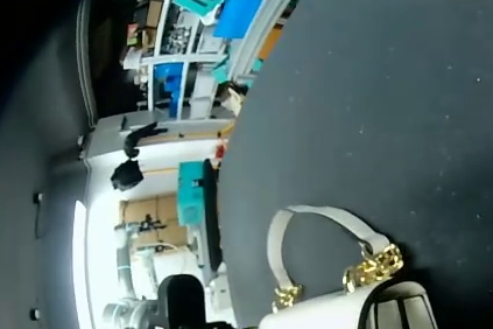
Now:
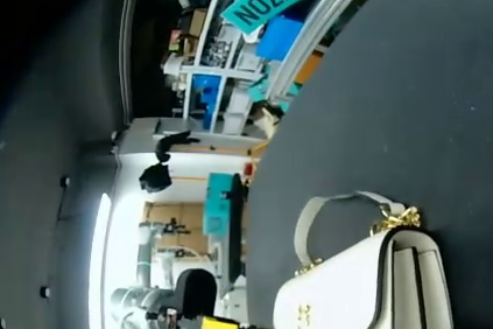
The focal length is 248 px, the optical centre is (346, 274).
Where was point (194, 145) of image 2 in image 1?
[162, 135]
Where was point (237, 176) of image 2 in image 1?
[207, 162]
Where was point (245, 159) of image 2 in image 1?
[215, 141]
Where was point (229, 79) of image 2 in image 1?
[191, 64]
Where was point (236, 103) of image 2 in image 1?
[200, 87]
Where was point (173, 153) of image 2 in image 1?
[141, 147]
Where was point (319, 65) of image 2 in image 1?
[279, 40]
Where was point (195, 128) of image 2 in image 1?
[161, 118]
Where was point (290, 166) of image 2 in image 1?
[257, 151]
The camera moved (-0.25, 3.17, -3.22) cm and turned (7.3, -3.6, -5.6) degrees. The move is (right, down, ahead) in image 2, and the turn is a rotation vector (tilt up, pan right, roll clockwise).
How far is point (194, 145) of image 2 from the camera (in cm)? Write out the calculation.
Match in image 1: (162, 135)
Lens distortion: too large to triangulate
Depth: about 260.3 cm
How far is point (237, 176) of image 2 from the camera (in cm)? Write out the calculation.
Match in image 1: (207, 162)
Lens distortion: too large to triangulate
Depth: about 137.2 cm
